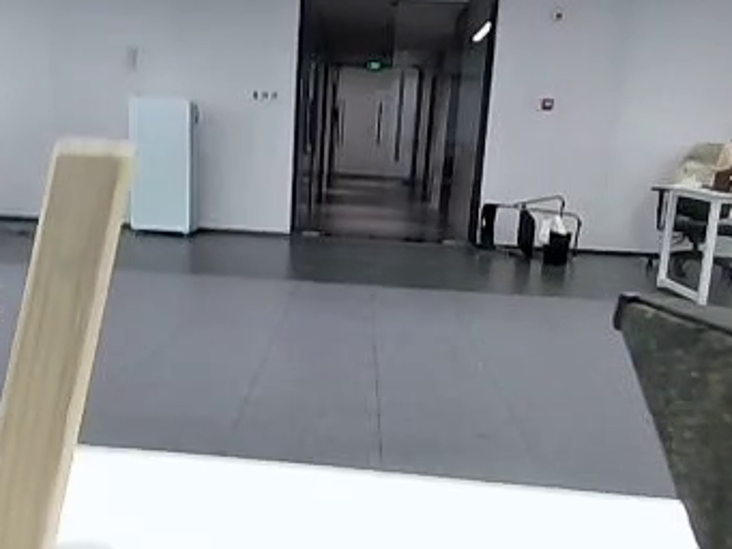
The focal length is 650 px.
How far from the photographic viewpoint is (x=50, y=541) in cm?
15.8

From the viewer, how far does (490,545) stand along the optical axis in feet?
1.308

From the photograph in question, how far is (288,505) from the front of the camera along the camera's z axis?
418 millimetres

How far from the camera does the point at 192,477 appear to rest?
17.25 inches

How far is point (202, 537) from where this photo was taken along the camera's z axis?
1.234ft

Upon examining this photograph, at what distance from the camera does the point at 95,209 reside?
0.156 m

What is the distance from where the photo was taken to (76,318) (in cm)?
15.6
